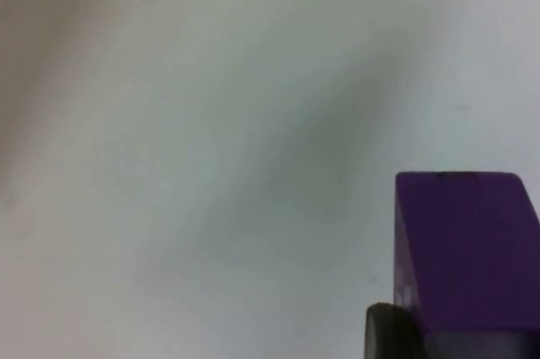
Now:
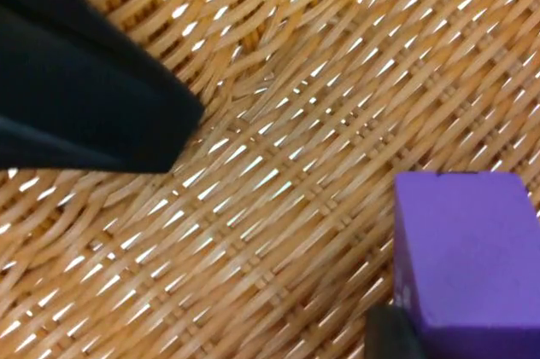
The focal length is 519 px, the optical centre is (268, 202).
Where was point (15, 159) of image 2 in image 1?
out of view
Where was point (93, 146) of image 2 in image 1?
out of view
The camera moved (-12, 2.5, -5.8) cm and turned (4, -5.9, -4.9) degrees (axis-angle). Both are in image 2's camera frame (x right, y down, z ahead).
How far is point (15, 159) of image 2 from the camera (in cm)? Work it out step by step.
Match in image 1: out of view, so can't triangulate
Depth ~ 11.0 cm
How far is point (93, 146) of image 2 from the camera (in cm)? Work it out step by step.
Match in image 1: out of view, so can't triangulate
Depth ~ 11.4 cm
